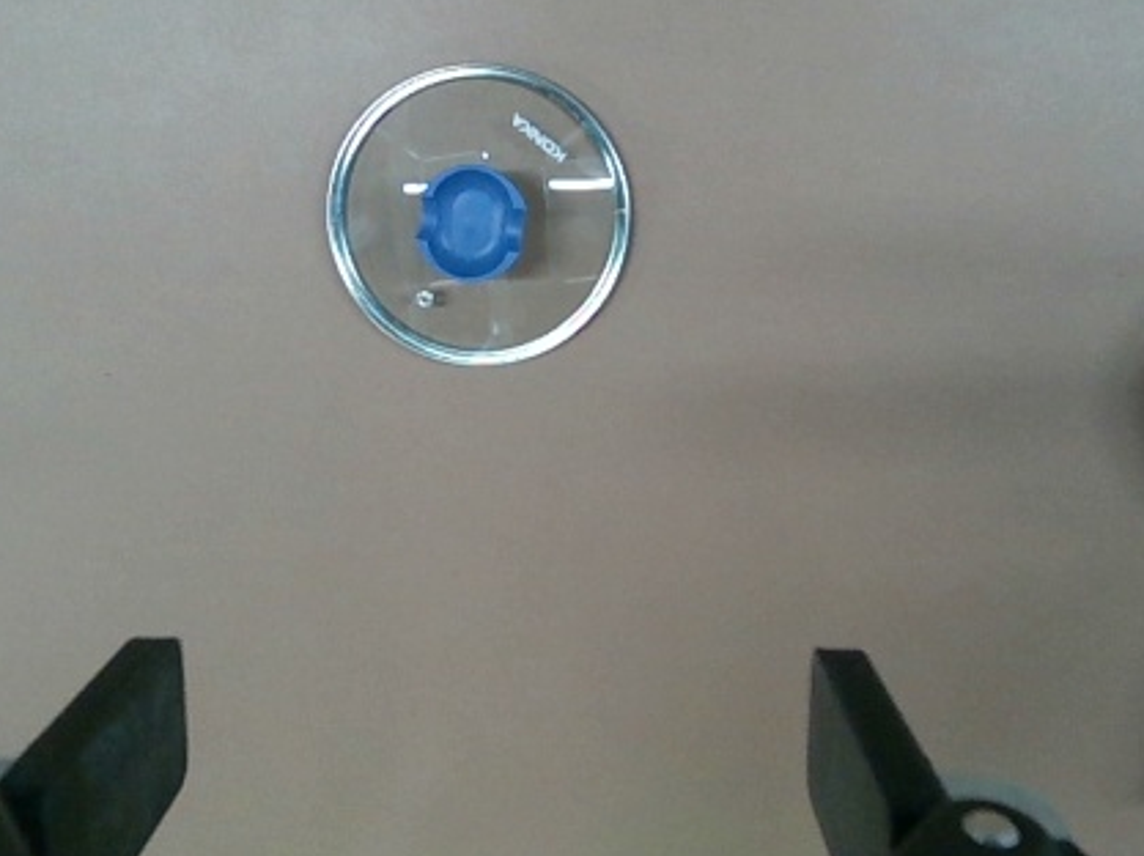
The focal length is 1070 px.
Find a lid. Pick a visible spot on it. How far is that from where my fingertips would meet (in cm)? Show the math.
Where the fingertips would meet: pixel (498, 710), depth ≈ 16.4 cm
Lid: pixel (478, 220), depth ≈ 55.7 cm
Ahead = object depth - fingertip depth = 55.7 - 16.4 = 39.3 cm
Right of the fingertips ≈ -3.5 cm
Down from the fingertips ≈ -10.8 cm
Total distance = √(ahead² + right² + down²) = √(39.3² + (-3.5)² + (-10.8)²) = 40.9 cm
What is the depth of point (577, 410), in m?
0.63
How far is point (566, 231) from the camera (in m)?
0.61
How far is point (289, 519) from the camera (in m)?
0.65
